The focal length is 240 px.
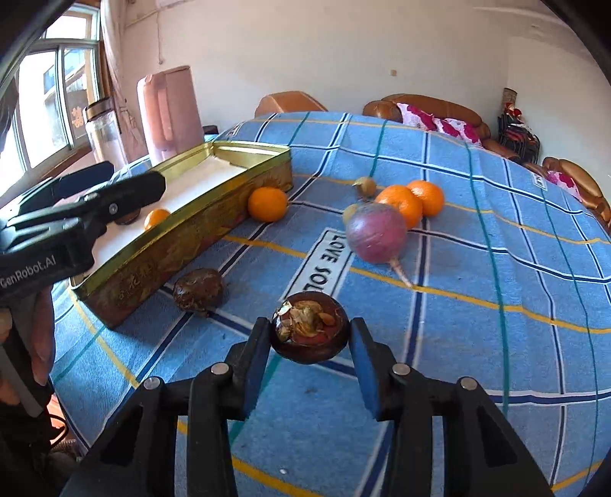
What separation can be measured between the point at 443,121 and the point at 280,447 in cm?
283.2

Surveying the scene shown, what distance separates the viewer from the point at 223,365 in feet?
0.24

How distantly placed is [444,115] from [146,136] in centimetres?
298.4

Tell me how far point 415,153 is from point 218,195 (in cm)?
29.3

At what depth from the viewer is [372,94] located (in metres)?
2.08

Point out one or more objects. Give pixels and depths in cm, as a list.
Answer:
- mangosteen (309,331): 10.4 cm

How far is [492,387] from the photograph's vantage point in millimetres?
100

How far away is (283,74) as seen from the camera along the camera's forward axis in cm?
178.7

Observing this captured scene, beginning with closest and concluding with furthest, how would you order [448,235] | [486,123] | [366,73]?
[448,235], [366,73], [486,123]

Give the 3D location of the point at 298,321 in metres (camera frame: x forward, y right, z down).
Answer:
(0.107, -0.004, 0.027)

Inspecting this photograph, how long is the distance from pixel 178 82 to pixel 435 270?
1.712 ft

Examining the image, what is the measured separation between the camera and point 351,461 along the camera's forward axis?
85mm

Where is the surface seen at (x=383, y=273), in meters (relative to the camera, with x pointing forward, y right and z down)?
(0.178, 0.059, 0.008)

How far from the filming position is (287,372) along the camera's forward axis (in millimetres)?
125

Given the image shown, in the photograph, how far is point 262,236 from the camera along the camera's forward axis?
0.713ft

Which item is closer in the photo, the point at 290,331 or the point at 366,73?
the point at 290,331

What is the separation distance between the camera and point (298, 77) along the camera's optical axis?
1.84 metres

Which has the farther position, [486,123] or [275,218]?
[486,123]
